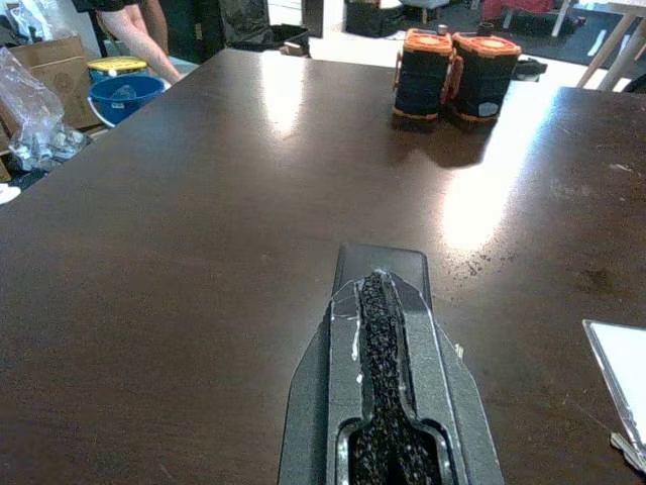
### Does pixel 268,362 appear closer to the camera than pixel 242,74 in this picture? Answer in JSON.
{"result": true}

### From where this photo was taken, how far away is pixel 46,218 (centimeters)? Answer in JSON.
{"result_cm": 33.2}

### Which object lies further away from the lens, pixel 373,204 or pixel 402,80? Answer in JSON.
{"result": "pixel 402,80"}

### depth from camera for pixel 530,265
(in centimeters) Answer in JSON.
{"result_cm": 31.7}

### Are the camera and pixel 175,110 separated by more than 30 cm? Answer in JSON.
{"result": true}

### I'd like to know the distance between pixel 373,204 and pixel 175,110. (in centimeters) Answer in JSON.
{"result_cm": 29.7}

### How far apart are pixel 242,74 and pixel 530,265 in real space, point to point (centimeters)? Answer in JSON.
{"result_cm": 49.8}

